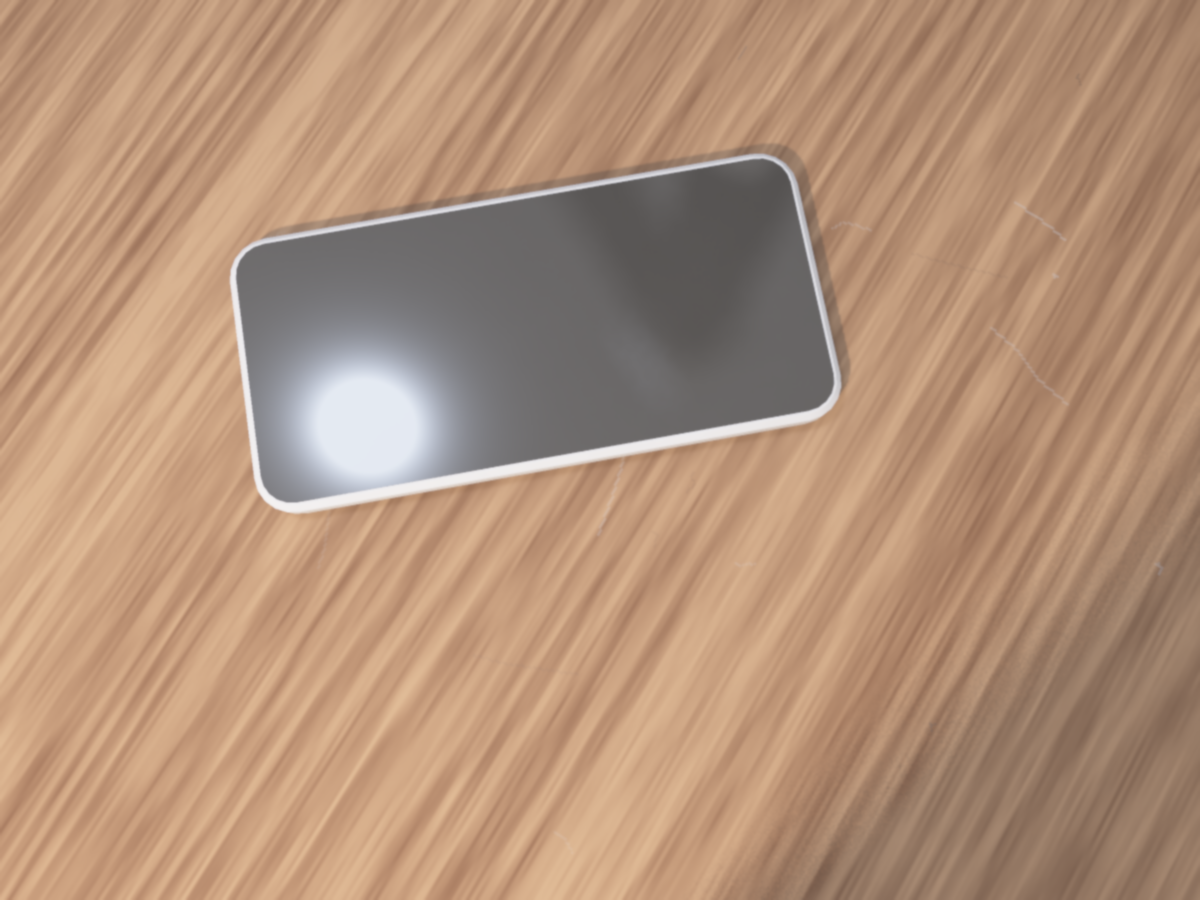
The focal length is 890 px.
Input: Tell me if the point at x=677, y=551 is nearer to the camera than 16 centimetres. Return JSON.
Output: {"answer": false}
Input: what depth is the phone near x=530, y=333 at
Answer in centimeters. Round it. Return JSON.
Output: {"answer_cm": 22}
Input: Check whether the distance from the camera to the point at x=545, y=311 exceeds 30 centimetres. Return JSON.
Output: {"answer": false}
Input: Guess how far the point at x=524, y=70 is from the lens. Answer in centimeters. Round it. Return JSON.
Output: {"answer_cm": 24}
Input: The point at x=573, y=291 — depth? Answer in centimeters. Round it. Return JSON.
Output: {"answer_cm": 23}
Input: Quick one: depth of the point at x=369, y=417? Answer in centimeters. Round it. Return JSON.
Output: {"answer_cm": 22}
